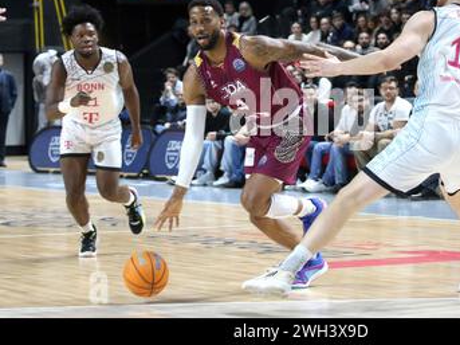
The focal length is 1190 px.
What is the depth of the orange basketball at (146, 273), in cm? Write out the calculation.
Edges: (146, 250), (146, 297)
True size ~ 27.8 cm
Size in pixels = 297 - 250 = 47 px
Distance = focal length * true size / size in pixels = 1190 * 27.8 / 47 = 703.9 cm
